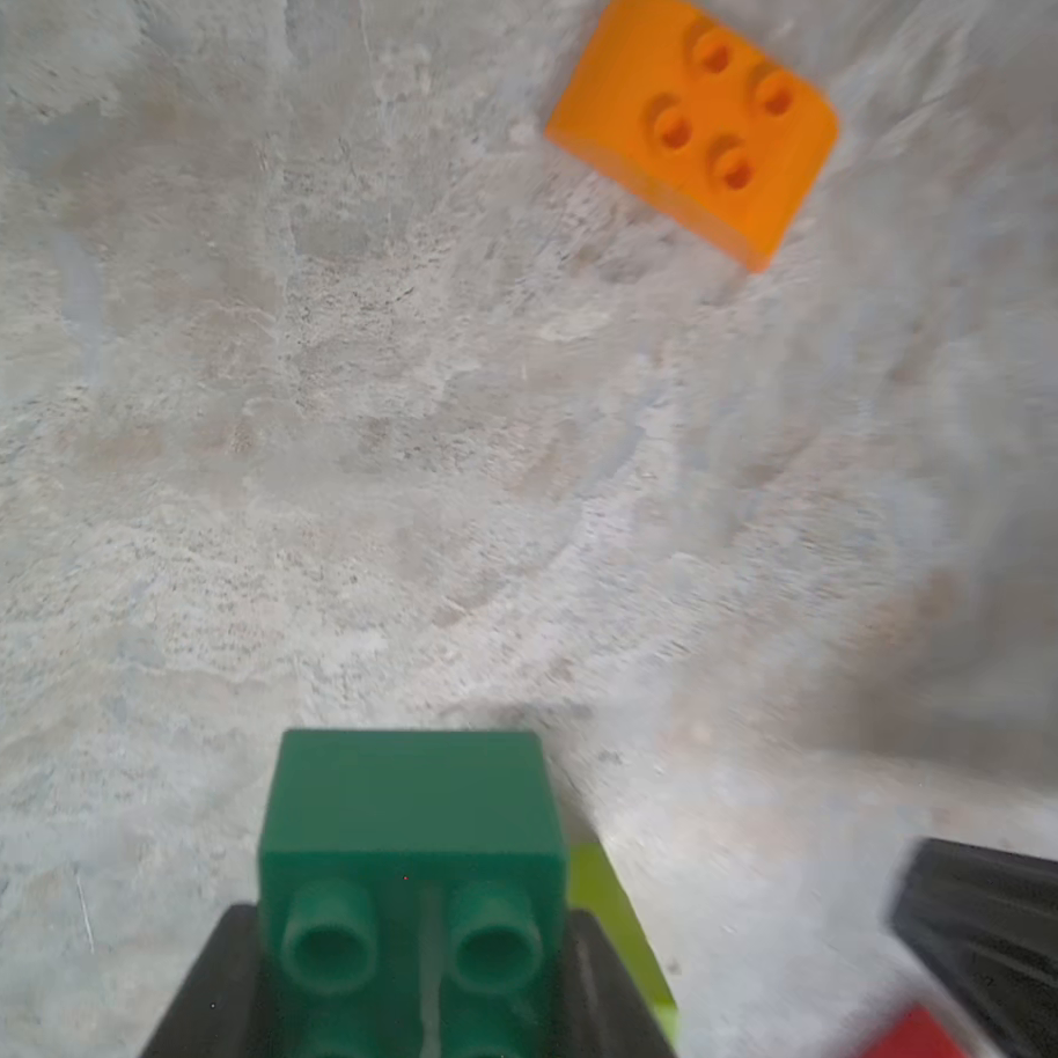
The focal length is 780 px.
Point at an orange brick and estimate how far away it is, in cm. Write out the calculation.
Position in the image: (708, 127)
Endpoints: (587, 49), (806, 192)
Size in the image = sqrt((806 - 587)^2 + (192 - 49)^2) = 262 px
True size ≈ 5.8 cm
Depth = focal length * true size / size in the image = 780 * 5.8 / 262 = 17.3 cm
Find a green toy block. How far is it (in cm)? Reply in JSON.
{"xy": [399, 1015], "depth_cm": 7.3}
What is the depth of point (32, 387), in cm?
18.5
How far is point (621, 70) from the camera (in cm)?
16.7
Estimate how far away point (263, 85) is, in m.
0.174
